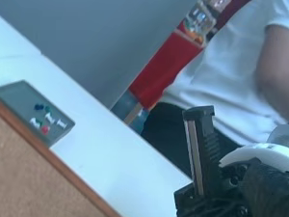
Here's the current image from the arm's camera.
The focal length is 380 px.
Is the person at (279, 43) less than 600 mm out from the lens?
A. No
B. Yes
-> A. No
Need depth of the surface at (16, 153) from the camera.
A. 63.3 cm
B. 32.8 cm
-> B. 32.8 cm
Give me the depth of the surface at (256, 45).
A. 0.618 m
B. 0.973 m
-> B. 0.973 m
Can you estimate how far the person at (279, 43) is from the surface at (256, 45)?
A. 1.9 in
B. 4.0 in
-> A. 1.9 in
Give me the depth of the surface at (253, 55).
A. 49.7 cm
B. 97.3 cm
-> B. 97.3 cm
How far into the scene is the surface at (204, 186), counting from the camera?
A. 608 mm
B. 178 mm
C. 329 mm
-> B. 178 mm
